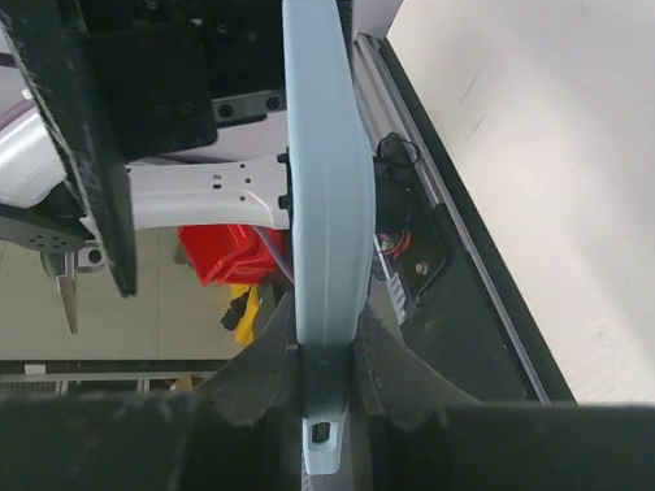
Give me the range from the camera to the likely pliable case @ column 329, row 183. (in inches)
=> 3.1 in, roughly.
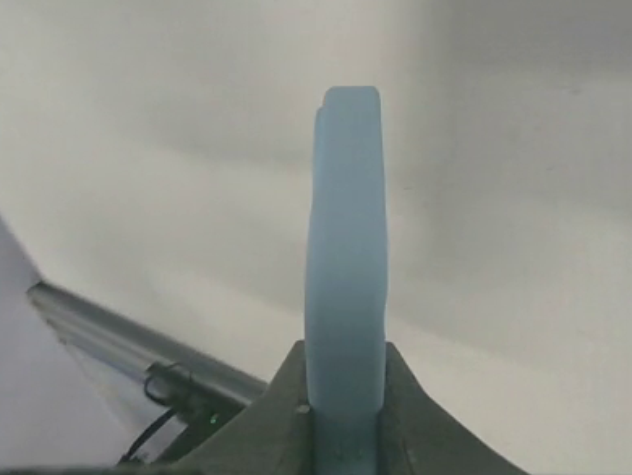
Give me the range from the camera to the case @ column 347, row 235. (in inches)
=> 3.5 in, roughly.
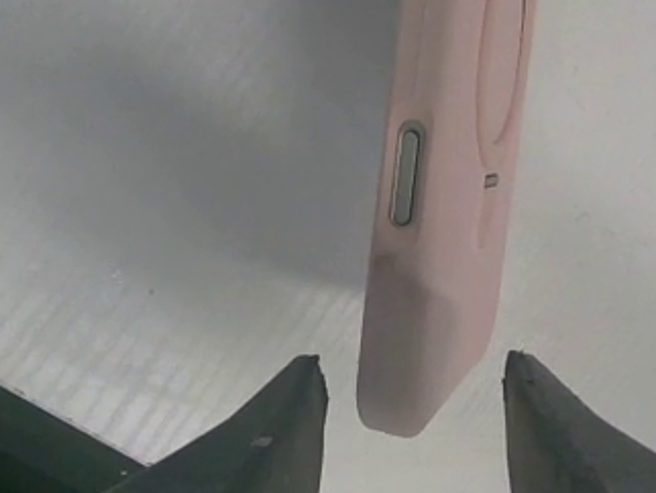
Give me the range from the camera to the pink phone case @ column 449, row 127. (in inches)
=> 5.6 in, roughly.
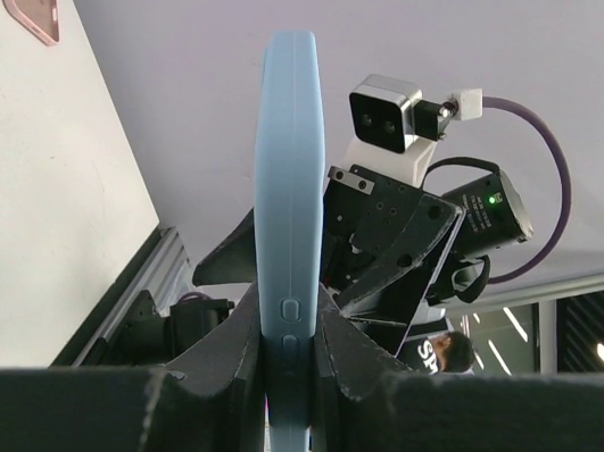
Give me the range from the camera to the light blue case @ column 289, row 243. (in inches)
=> 3.4 in, roughly.
